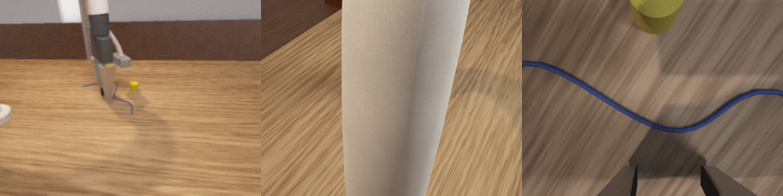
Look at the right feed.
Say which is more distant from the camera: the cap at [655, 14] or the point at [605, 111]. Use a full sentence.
Between the point at [605, 111] and the cap at [655, 14], the one that lies farther from the camera is the point at [605, 111].
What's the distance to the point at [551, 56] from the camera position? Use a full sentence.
The point at [551, 56] sits 88 mm from the camera.
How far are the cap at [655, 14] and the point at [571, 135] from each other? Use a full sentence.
The estimated distance from the point at [571, 135] to the cap at [655, 14] is 83 mm.
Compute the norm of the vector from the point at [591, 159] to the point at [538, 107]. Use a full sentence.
From the point at [591, 159] to the point at [538, 107] it is 45 mm.
